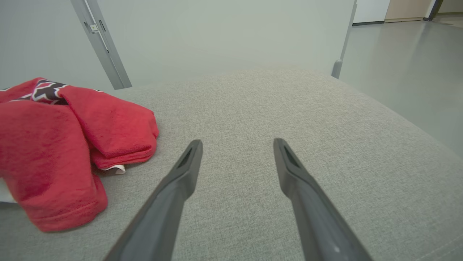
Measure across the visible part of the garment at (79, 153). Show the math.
Actual size ~ 15.1 cm
Edge pixels: (79, 87), (79, 226)
Size in the image = 226 - 87 = 139 px
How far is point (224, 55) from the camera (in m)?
0.74
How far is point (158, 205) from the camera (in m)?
0.07
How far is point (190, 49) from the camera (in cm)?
70.2
